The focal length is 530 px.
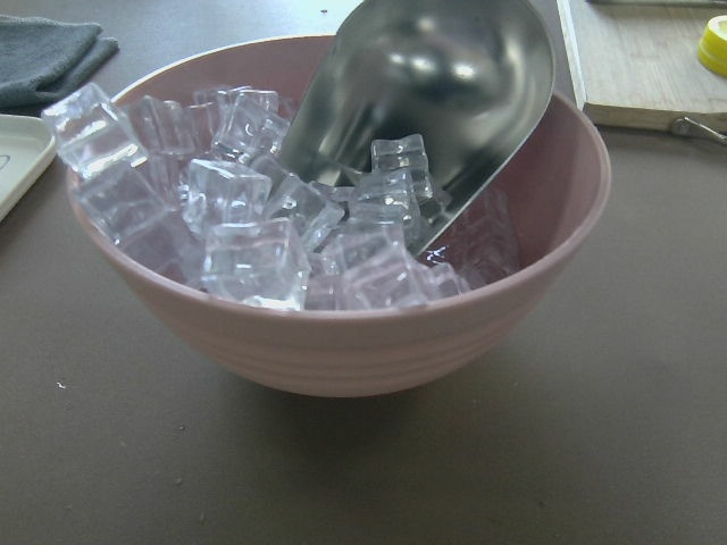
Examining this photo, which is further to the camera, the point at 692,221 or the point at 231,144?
the point at 692,221

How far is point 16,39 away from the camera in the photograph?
45.5cm

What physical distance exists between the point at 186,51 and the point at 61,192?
185 mm

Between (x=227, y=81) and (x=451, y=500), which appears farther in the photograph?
(x=227, y=81)

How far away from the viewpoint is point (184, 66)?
0.231m

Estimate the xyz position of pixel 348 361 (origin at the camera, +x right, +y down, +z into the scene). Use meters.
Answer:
(-0.005, 0.025, 0.152)

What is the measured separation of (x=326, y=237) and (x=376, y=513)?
0.112 metres

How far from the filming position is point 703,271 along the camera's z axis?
290 millimetres

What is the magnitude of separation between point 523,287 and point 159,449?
17.2 centimetres

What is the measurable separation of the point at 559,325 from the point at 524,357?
2.8 cm

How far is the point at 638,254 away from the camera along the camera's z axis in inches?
11.75

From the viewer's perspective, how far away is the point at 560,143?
220mm

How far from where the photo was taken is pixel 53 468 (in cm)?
22.5

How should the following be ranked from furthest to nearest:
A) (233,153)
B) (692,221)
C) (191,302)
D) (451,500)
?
(692,221) > (233,153) > (451,500) > (191,302)

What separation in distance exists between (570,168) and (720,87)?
0.255m

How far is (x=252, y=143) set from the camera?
0.243m

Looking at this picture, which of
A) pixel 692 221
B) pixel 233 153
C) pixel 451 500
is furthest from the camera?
pixel 692 221

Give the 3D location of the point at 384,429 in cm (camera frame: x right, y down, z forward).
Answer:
(0.9, 6.8, 23.4)

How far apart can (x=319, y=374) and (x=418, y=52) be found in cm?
14.1

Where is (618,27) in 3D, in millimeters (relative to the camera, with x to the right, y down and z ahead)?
(212, -206, 438)

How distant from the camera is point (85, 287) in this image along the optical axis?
0.945ft

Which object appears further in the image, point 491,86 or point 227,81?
point 227,81

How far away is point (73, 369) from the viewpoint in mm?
256
